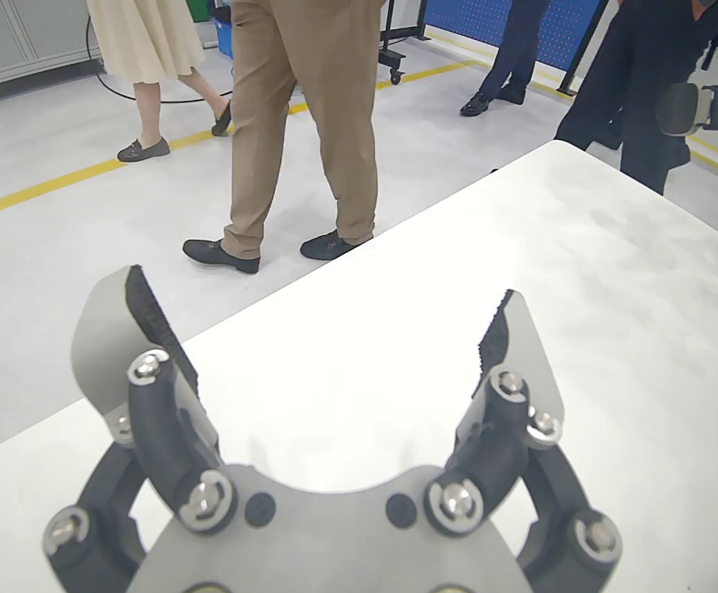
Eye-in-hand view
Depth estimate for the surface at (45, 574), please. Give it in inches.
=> 7.2 in.
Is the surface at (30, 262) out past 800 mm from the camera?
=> Yes.
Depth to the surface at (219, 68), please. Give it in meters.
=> 2.267 m.
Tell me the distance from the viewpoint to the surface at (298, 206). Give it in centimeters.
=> 139.6 cm.
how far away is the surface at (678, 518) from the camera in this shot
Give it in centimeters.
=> 28.1 cm.
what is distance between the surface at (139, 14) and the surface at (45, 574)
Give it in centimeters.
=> 165.9 cm.
